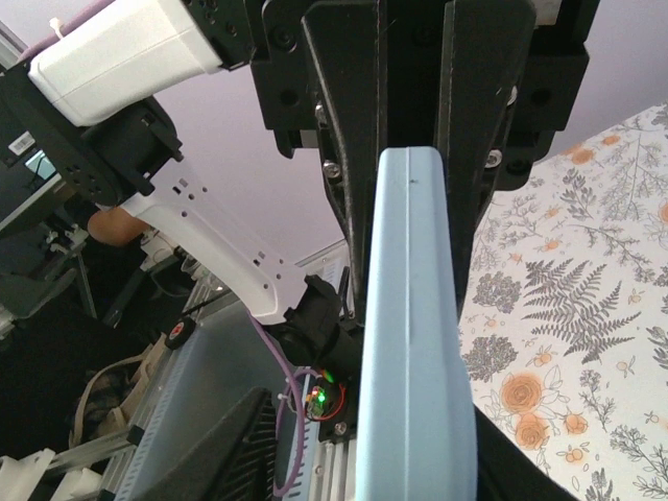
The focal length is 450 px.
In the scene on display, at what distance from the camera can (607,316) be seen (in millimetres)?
417

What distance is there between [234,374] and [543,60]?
2.377ft

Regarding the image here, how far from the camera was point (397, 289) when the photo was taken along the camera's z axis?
0.07m

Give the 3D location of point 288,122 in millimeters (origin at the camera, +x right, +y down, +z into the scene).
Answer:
(-16, -46, 162)

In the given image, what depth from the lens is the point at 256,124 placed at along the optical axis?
0.72m

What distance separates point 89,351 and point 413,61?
1.56 m

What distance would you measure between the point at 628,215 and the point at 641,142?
0.13 metres

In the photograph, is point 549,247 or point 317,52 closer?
point 317,52

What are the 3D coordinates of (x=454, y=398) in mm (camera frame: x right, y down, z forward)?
(16, 19, 58)

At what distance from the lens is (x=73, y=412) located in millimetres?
1260

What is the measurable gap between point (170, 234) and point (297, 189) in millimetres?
383

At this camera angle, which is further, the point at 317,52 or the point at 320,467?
the point at 320,467

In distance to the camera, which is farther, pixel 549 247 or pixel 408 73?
pixel 549 247

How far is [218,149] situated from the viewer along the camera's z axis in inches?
29.60

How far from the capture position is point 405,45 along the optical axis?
0.11 meters

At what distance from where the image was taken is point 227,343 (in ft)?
2.82

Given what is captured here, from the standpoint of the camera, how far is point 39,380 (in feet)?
4.13
